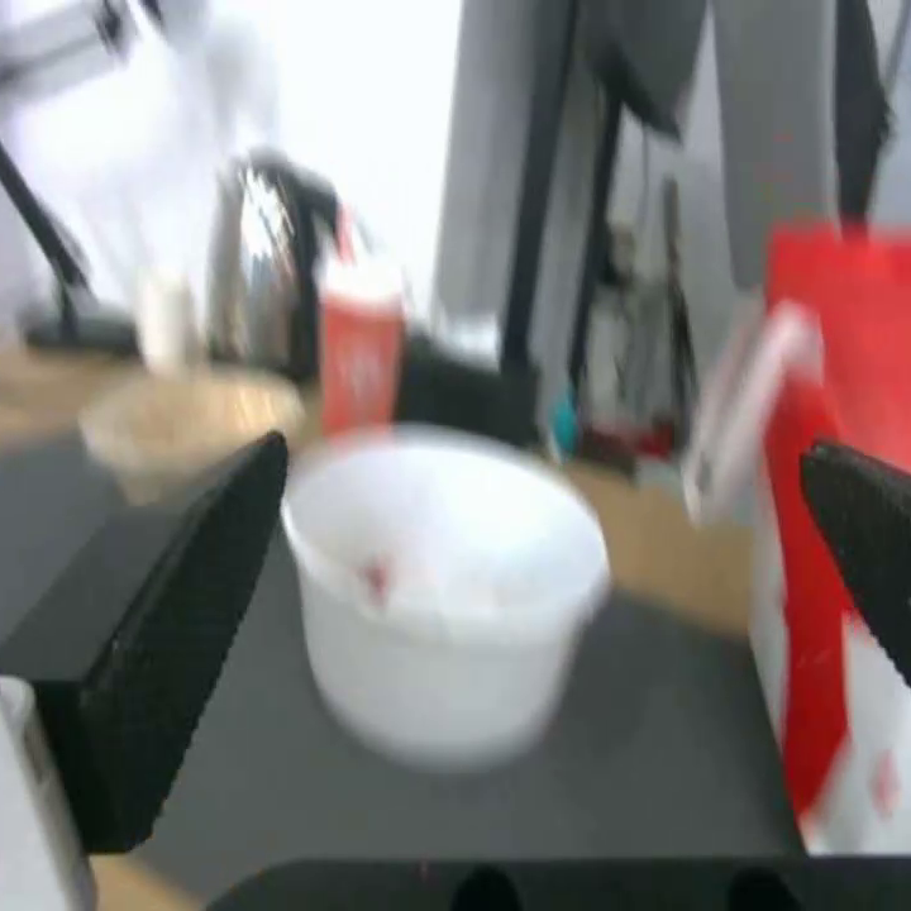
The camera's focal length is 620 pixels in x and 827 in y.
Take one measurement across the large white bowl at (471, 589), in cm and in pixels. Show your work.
Actual span ≈ 20.3 cm
Edge pixels: (304, 620), (608, 565)
Span in pixels = √((608 - 304)² + (620 - 565)²) = 309 px
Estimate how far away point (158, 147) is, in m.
1.009
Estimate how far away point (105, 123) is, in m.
1.032
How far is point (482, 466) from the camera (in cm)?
54.8
